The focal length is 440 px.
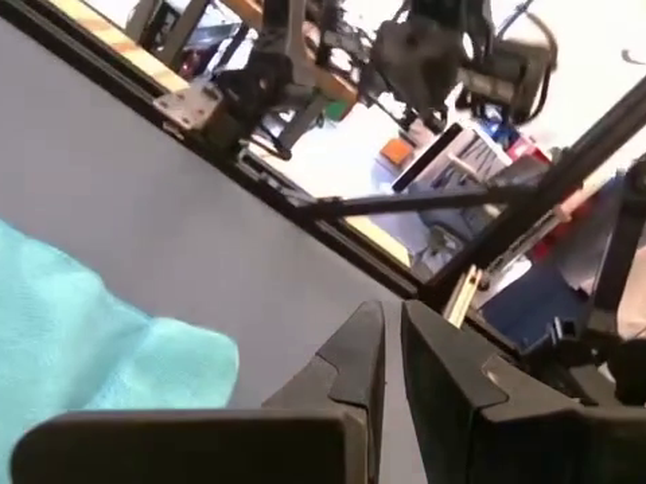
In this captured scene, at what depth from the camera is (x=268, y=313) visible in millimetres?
437

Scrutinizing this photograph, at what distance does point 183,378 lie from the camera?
0.30 meters

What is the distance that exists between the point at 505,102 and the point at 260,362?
0.32 m

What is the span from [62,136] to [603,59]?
4.11 metres

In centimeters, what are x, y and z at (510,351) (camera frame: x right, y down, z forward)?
(33.0, 19.3, 74.1)

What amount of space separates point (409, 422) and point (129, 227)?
0.36 meters

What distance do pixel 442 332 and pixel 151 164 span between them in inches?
18.11

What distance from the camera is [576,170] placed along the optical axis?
1.734ft

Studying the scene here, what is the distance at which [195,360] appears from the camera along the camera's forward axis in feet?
1.03

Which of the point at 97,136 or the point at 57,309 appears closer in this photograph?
the point at 57,309

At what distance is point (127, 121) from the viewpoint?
1.664ft

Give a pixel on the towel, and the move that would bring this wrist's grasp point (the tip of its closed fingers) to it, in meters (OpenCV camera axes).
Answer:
(38,335), offset (-0.184, 0.035, 0.156)

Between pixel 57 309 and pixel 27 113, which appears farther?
pixel 27 113

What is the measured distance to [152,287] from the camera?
1.202 ft

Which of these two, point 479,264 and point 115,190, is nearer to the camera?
point 115,190

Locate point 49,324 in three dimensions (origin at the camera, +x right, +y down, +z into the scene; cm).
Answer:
(-16.6, 5.0, 27.3)

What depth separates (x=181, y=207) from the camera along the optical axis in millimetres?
465

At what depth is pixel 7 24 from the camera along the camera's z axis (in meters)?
0.49
